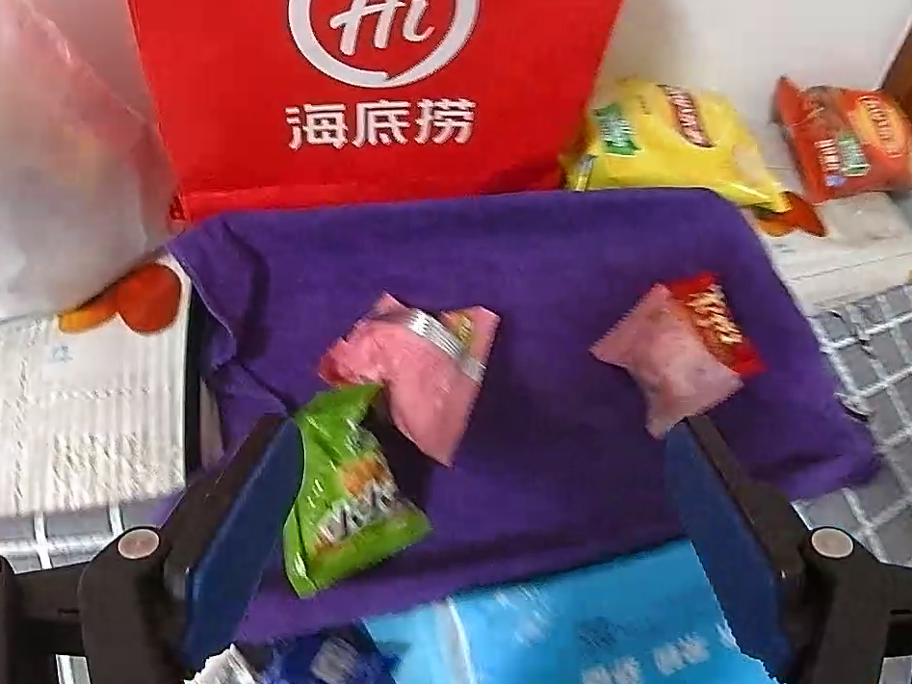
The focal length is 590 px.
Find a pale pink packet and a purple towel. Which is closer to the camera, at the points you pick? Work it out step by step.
Pale pink packet: at (428, 357), depth ≈ 24.2 cm
Purple towel: at (556, 484), depth ≈ 27.3 cm
Compare the depths: 24.2 < 27.3
Closer to the camera: pale pink packet
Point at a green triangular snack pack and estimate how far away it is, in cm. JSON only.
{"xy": [352, 518], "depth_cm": 21.1}
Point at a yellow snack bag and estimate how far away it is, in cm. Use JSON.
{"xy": [647, 131], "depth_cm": 39.2}
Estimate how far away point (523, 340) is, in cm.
32.3
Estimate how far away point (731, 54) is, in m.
0.47
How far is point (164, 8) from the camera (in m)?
0.21
